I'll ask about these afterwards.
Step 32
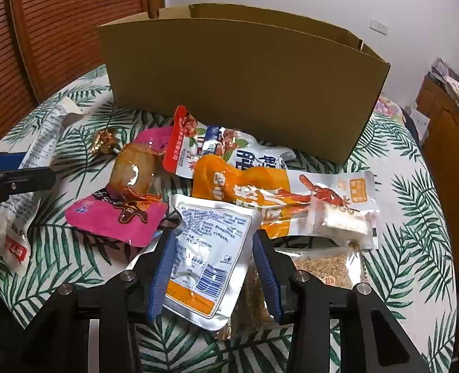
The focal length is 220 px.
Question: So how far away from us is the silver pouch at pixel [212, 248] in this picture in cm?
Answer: ~11.8cm.

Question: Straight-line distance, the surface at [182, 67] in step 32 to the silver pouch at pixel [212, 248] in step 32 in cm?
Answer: ~17.1cm.

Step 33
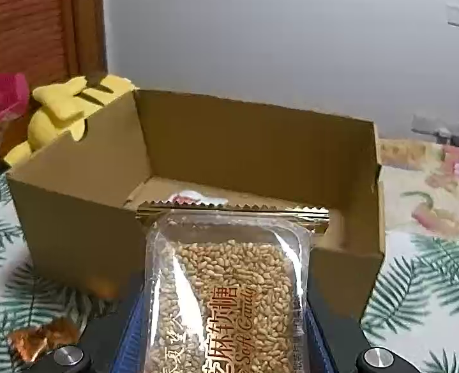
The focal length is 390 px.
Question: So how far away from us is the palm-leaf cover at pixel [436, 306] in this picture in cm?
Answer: ~34.5cm.

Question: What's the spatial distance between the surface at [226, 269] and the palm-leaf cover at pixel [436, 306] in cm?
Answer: ~32.6cm.

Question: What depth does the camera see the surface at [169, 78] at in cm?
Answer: ~220.9cm.

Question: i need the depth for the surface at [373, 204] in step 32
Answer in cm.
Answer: ~16.1cm.

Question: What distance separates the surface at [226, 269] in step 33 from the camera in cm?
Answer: ~11.4cm.

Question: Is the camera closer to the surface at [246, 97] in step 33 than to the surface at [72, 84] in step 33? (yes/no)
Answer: No.

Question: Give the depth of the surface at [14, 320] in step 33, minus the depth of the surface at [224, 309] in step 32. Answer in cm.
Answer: 21.6cm.

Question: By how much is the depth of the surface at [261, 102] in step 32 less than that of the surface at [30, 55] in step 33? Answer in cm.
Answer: 79.6cm.

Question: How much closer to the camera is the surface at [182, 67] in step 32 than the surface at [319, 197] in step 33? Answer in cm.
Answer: 29.2cm.

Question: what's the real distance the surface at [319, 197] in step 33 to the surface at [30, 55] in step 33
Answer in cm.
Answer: ~93.9cm.

